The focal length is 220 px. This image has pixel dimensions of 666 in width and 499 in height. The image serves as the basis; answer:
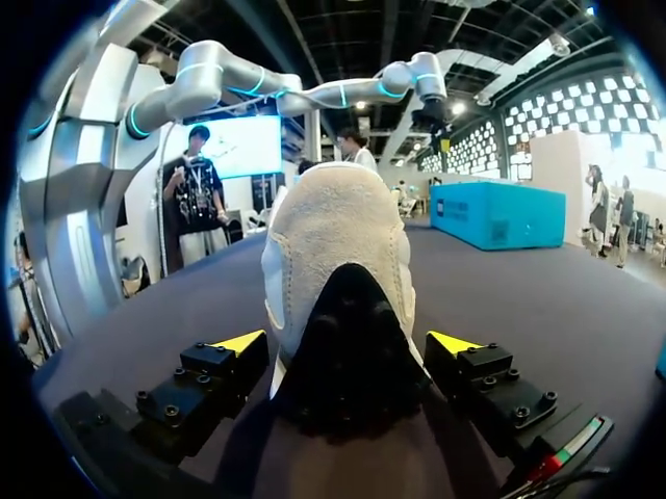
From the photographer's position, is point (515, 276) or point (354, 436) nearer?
point (354, 436)

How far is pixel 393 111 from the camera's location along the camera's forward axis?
5.759 metres

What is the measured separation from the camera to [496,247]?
380 millimetres

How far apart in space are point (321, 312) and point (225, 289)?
0.255 m

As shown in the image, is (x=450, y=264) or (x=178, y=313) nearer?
(x=178, y=313)

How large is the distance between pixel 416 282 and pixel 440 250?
0.179m

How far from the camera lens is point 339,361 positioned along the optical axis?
0.075 metres

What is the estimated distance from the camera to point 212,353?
70 mm

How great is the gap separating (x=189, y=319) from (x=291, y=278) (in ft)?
0.630

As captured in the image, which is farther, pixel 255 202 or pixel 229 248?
pixel 255 202

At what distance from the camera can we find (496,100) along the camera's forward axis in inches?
159.35

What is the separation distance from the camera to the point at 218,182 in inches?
66.38

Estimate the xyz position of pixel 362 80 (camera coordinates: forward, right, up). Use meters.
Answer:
(0.602, 0.054, 0.630)

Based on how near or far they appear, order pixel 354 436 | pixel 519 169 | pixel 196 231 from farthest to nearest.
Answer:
pixel 519 169
pixel 196 231
pixel 354 436

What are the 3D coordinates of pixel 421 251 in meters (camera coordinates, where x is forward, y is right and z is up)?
(0.415, 0.147, 0.009)

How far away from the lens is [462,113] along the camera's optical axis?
490.7 cm

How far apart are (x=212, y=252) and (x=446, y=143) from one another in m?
1.886

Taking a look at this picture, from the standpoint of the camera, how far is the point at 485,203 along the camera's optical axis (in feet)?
1.195

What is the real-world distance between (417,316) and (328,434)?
5.36 inches

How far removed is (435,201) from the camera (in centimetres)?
64.9

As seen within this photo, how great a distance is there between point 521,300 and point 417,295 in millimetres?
127

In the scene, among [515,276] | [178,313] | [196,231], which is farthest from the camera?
[196,231]

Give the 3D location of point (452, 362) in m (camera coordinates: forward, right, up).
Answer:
(0.078, 0.045, -0.046)
